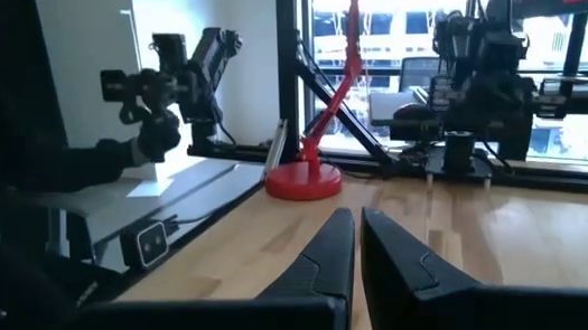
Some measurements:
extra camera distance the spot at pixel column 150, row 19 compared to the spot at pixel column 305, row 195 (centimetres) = 216.0
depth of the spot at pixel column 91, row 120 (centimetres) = 296.7
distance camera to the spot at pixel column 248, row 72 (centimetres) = 335.8
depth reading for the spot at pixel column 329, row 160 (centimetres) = 81.1
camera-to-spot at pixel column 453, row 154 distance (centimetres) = 69.6
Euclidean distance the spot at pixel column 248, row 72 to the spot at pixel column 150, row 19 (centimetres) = 89.9
